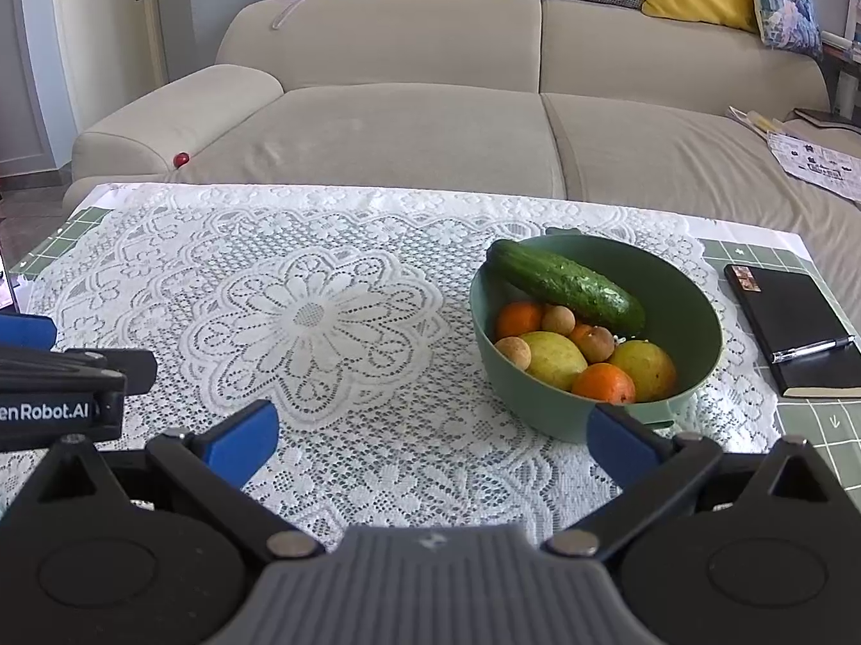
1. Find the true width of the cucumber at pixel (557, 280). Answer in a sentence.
The breadth of the cucumber at pixel (557, 280) is about 0.037 m.
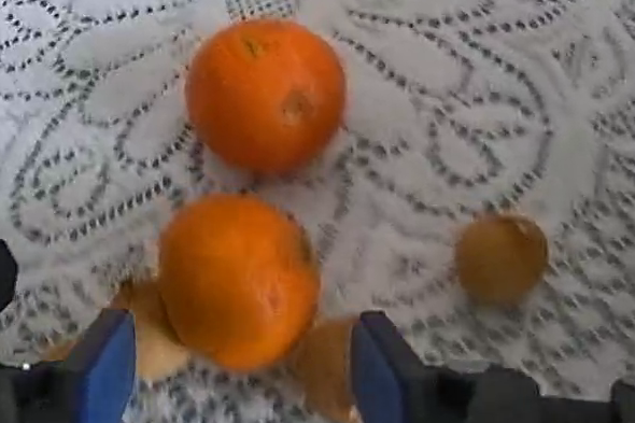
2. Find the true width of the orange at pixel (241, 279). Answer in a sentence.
The breadth of the orange at pixel (241, 279) is about 0.040 m.
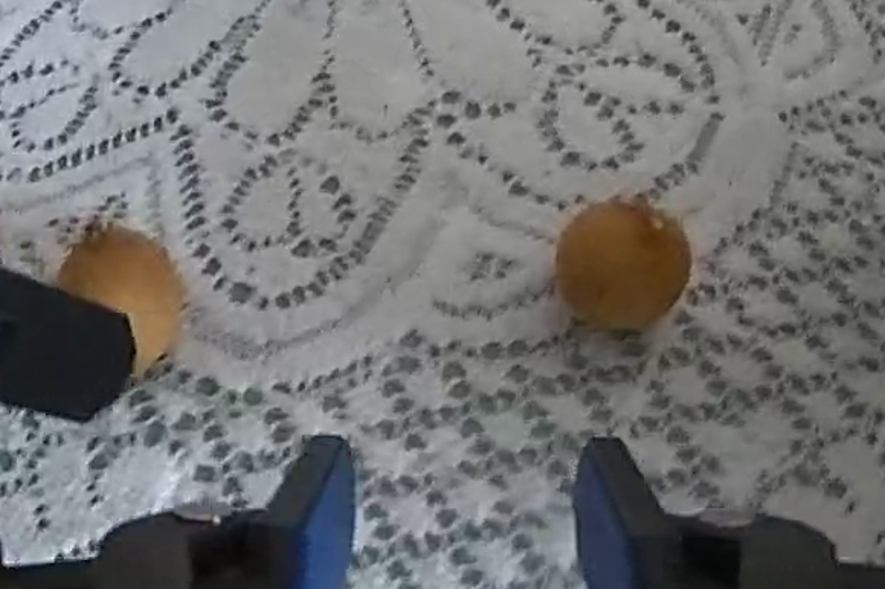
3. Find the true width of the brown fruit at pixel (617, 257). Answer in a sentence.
The breadth of the brown fruit at pixel (617, 257) is about 0.026 m.
